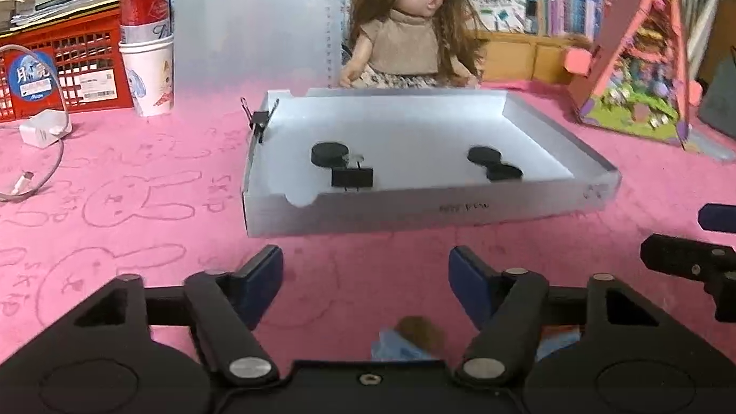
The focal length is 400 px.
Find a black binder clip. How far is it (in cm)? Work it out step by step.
Location: (353, 176)
Opposite edges: (331, 178), (373, 178)
Apparent span = 373 − 331 = 42 px
Actual span ≈ 3.3 cm
Distance = focal length × actual span / apparent span = 400 × 3.3 / 42 = 31.4 cm
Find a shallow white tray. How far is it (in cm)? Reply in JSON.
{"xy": [425, 207], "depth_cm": 26.8}
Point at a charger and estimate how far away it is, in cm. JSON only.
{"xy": [43, 135], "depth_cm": 36.1}
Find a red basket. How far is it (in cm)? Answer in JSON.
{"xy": [40, 71], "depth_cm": 44.6}
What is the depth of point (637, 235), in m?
0.273
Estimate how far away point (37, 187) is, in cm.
28.3
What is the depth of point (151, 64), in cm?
44.1
